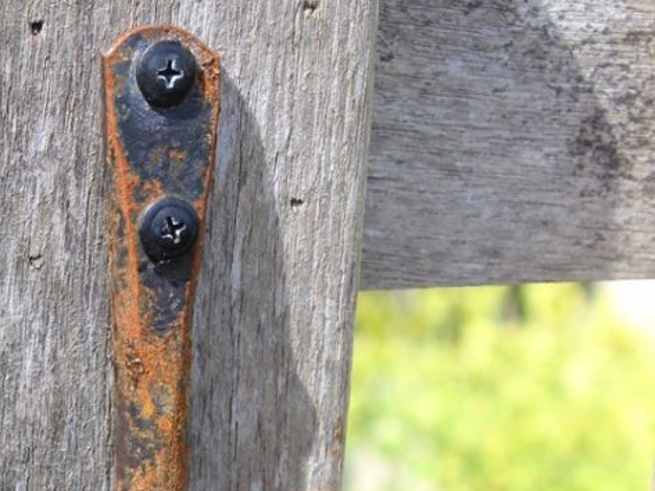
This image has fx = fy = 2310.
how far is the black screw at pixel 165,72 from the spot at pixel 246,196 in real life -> 27 mm
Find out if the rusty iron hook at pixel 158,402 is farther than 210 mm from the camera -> Yes
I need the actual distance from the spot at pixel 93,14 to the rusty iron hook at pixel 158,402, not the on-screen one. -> 61 mm
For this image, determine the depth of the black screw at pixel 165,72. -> 353 mm
